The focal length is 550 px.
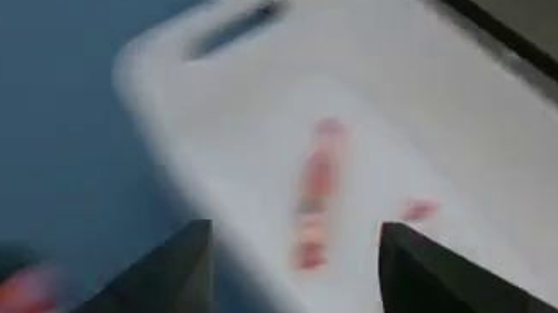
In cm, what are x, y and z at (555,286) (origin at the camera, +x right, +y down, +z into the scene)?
(11.7, 5.5, 23.9)

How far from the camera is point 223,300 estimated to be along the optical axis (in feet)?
0.847

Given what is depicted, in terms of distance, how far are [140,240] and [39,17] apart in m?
0.165

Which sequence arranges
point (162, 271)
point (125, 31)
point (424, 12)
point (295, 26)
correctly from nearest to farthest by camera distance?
point (162, 271)
point (424, 12)
point (295, 26)
point (125, 31)

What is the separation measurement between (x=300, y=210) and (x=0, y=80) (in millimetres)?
185

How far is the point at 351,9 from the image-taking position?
286 millimetres

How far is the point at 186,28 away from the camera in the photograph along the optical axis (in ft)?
0.773

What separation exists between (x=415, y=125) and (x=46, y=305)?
20.5 cm

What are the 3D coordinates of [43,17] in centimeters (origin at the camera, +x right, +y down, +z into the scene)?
(-14.7, -8.6, 33.4)

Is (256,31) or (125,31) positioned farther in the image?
(125,31)

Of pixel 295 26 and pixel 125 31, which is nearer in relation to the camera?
pixel 295 26

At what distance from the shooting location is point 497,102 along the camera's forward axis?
0.256 m

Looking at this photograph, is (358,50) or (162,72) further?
(358,50)

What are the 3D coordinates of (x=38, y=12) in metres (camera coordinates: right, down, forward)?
(-0.151, -0.090, 0.335)

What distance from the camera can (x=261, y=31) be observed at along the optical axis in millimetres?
274

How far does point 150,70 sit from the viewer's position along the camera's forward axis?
0.736 ft

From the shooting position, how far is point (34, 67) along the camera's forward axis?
0.314 metres

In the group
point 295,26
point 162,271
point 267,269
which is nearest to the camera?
point 162,271

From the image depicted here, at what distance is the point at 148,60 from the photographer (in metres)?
0.224

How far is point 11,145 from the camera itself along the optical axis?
11.26 inches

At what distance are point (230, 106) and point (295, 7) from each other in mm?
65

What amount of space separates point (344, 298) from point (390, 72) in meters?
0.122

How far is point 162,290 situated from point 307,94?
256 mm
